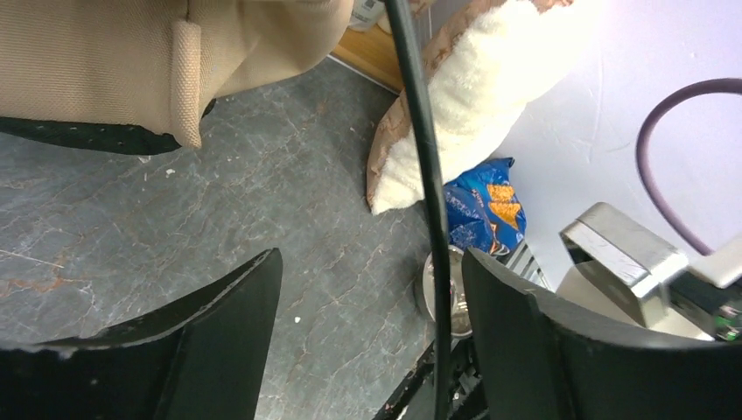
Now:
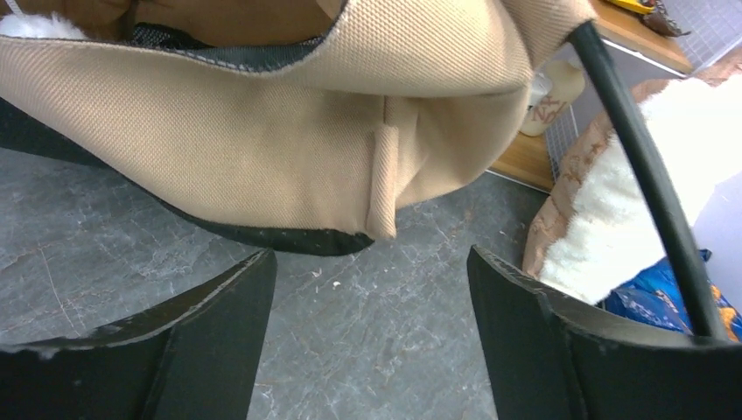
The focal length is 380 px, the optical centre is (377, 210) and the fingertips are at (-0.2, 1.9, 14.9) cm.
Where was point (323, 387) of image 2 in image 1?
[156, 278]
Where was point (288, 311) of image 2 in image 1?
[108, 201]
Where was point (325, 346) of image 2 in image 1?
[158, 237]
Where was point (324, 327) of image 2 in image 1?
[155, 218]
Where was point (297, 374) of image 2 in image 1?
[124, 266]
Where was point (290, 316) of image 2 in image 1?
[110, 206]
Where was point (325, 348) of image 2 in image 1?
[157, 240]
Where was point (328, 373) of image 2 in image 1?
[162, 264]
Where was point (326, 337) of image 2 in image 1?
[159, 228]
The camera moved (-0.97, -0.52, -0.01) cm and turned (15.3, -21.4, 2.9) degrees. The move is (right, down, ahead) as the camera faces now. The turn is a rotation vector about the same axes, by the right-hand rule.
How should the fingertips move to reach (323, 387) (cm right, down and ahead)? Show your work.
Match in image 1: (156, 278)
Lens distortion: small
Corrected for the turn = (156, 278) rotated by (-15.3, 21.4, -2.9) degrees = (314, 382)
Disparity in x = 314 - 323 = -9 px, too small to triangulate
Depth by eye ≈ 36.1 cm
Right of the camera = (x - centre x) · depth / focal length = (323 - 377) · 36.1 / 380 = -5.1 cm
Down from the camera = (y - centre y) · depth / focal length = (387 - 210) · 36.1 / 380 = 16.8 cm
From the fingertips = (right, down, depth) - fingertips = (-5.1, 16.8, 36.1) - (-0.2, 1.9, 14.9) = (-4.9, 14.9, 21.2) cm
Would the fingertips close on that exact spot? no
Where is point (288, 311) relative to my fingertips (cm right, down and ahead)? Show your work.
Match in image 1: (108, 201)
Lens distortion: small
Corrected for the turn = (108, 201) rotated by (-15.3, 21.4, -2.9) degrees = (281, 307)
Disparity in x = 281 - 288 = -7 px, too small to triangulate
Depth by eye ≈ 38.8 cm
Right of the camera = (x - centre x) · depth / focal length = (288 - 377) · 38.8 / 380 = -9.1 cm
Down from the camera = (y - centre y) · depth / focal length = (311 - 210) · 38.8 / 380 = 10.3 cm
From the fingertips = (right, down, depth) - fingertips = (-9.1, 10.3, 38.8) - (-0.2, 1.9, 14.9) = (-8.9, 8.4, 23.9) cm
Would the fingertips close on that exact spot? no
